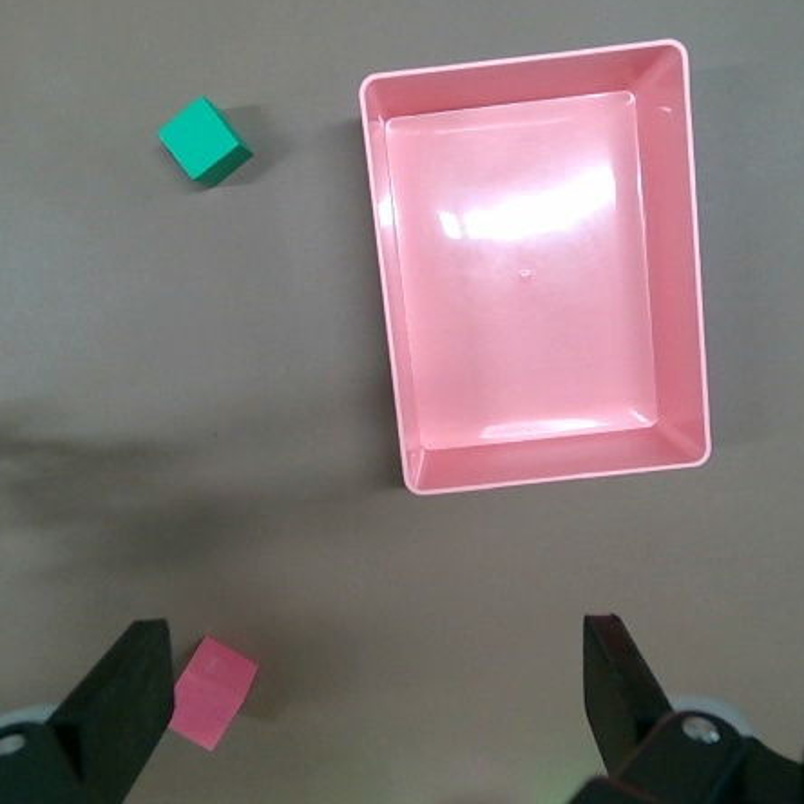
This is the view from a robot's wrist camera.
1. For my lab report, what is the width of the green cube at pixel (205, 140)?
5.2 cm.
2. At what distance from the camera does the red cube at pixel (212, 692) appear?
62.7 cm.
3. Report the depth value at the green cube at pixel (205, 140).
57.0 cm.
